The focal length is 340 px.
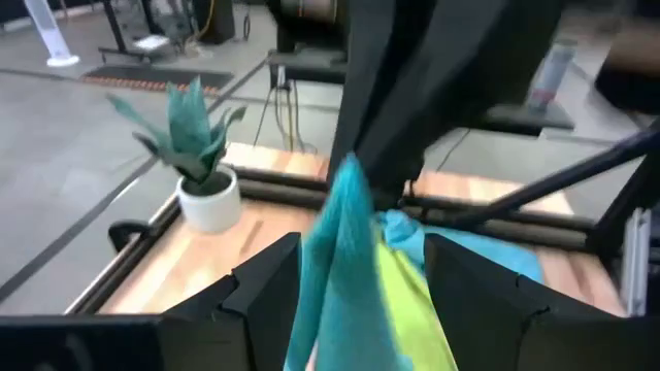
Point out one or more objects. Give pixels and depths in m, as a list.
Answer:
- hanging towel [335, 259]: 0.112 m

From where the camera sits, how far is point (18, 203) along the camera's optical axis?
6.033ft

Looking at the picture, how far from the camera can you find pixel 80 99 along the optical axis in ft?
9.370

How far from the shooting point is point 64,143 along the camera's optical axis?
90.75 inches

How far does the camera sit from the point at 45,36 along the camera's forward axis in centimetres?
321.5

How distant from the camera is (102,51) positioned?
3.632 meters

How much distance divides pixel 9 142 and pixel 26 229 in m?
1.039

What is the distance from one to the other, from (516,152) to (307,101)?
5.764ft

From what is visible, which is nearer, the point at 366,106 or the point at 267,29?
the point at 366,106

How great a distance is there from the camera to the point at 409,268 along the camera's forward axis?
0.490 metres

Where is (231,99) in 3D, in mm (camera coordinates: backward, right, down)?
(-2955, -899, -792)

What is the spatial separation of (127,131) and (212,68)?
52.92 inches

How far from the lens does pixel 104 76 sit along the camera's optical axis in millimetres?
3240

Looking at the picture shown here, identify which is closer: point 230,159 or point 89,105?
point 230,159

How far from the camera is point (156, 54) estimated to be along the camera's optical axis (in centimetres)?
367.8

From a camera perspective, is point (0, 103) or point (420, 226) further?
point (0, 103)

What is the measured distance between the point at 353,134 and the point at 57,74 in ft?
13.833

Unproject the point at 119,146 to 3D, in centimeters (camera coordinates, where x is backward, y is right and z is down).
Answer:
(-231.3, -149.3, -29.2)
